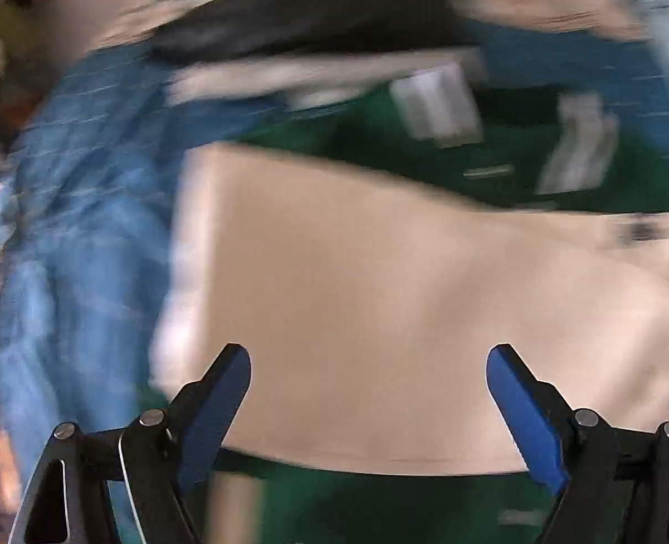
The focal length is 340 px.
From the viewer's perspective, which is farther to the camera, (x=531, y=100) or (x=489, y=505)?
(x=531, y=100)

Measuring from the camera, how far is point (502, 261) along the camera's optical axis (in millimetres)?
222

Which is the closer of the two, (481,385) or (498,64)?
(481,385)

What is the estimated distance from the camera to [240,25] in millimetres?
275

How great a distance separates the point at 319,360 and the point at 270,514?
12.1cm

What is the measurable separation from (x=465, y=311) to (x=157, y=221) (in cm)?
30.8

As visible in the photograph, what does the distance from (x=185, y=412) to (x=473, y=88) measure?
1.202ft

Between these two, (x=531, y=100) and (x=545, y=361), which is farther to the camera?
(x=531, y=100)

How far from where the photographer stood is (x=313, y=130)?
289 mm

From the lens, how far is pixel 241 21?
275 mm

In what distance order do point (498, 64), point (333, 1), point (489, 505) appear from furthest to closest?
point (498, 64), point (333, 1), point (489, 505)

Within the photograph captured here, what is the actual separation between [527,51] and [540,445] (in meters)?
0.451

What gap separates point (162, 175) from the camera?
34.4 centimetres

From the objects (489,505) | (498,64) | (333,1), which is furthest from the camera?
(498,64)

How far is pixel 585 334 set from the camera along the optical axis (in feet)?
0.656

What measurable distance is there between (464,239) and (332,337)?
0.369 ft

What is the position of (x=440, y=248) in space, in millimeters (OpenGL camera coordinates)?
(72, 15, -223)

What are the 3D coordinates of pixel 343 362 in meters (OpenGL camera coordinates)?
(0.005, -0.056, -0.206)

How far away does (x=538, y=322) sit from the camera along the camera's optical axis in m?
0.209

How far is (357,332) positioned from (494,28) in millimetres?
441

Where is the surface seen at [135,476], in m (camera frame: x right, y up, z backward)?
(-0.045, -0.045, -0.055)

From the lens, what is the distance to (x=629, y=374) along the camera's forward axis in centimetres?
18.1

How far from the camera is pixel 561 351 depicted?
7.88 inches
